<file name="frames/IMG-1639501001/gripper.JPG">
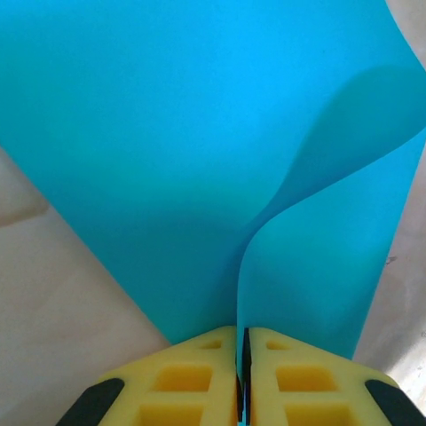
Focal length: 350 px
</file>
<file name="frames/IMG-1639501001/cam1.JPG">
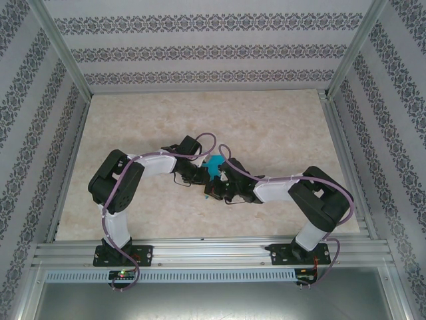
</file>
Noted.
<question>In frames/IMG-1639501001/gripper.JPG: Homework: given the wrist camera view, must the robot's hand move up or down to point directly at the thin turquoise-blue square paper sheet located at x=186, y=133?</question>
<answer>up</answer>
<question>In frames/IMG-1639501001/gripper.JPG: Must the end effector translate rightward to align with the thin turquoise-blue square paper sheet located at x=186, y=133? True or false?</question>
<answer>false</answer>
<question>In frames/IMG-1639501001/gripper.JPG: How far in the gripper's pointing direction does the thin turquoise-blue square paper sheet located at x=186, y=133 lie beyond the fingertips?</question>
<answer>~0.005m</answer>
